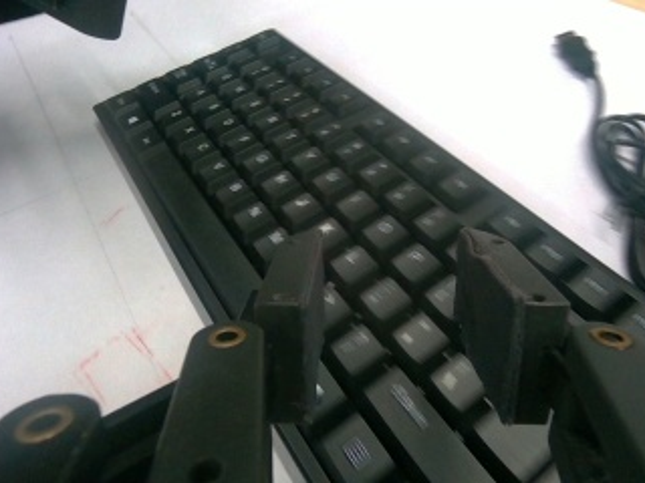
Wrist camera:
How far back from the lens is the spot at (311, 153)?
209 mm.

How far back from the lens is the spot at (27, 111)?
297 mm.

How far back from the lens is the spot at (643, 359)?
60 mm.

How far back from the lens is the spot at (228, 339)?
73 mm.

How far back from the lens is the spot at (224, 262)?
178 mm.

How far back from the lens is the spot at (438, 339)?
143 mm.

